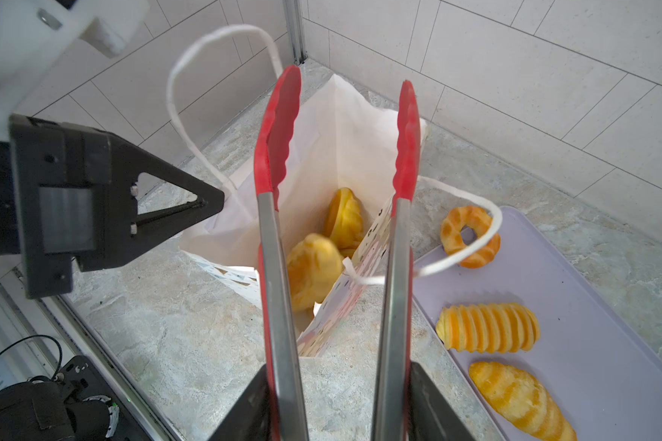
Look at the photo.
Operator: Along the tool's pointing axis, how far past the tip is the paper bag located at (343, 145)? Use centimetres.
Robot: The paper bag located at (343, 145): 25.3 cm.
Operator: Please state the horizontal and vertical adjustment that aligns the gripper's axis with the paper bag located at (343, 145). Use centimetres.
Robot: Move 0.9 cm to the right and 3.8 cm up.
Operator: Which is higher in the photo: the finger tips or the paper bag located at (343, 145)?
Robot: The paper bag located at (343, 145) is higher in the photo.
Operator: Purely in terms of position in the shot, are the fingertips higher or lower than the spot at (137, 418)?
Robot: The fingertips are higher in the shot.
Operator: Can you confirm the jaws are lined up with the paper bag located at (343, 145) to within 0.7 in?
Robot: Nope.
